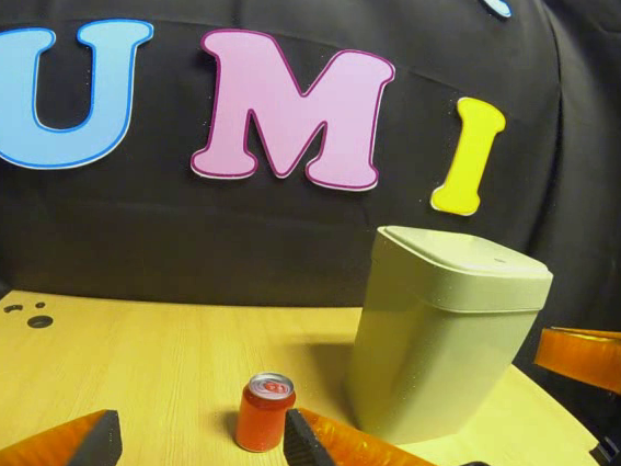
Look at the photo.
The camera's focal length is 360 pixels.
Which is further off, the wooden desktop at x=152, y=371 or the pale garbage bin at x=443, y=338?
wooden desktop
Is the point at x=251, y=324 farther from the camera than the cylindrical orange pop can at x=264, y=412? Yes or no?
yes
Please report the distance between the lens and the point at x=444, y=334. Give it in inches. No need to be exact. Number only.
13
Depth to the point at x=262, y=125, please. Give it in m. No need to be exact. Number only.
0.59
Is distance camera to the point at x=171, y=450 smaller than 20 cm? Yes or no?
no
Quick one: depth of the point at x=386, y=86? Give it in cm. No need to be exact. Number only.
63
